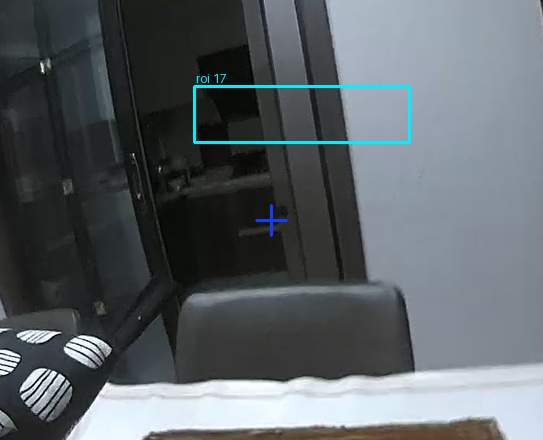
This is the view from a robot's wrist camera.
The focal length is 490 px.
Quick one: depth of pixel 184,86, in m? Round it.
3.6 metres

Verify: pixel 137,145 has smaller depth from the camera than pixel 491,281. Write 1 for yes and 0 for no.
0

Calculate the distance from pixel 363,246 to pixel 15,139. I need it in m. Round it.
1.5 metres

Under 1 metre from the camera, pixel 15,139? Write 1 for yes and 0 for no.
0

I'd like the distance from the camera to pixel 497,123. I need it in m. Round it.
1.2 metres

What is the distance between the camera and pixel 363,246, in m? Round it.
1.4 metres

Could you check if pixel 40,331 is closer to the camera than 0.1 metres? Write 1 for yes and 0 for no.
0

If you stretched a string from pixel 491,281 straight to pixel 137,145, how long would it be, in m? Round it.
1.2 metres

